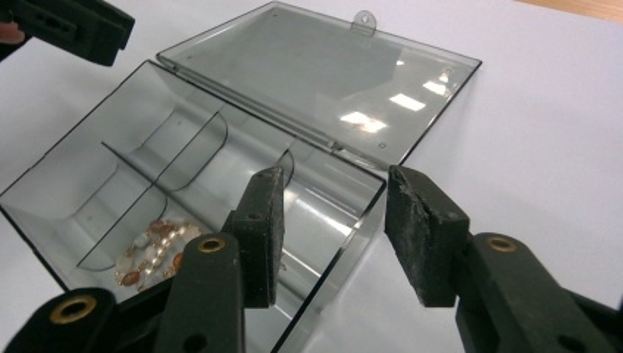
* **farther object (pixel column 491, row 169 | pixel column 331, row 40):** Pixel column 331, row 40
* **depth of pixel column 513, row 187:** 7 inches
* **depth at pixel column 460, row 187:** 7 inches
* **spatial distance pixel column 491, row 169 to pixel column 616, row 222:** 2 inches
* **pixel column 616, row 222 z distance from camera:** 6 inches
* **camera range to pixel column 56, row 44:** 7 inches
* **depth reading for pixel column 46, row 296:** 8 inches
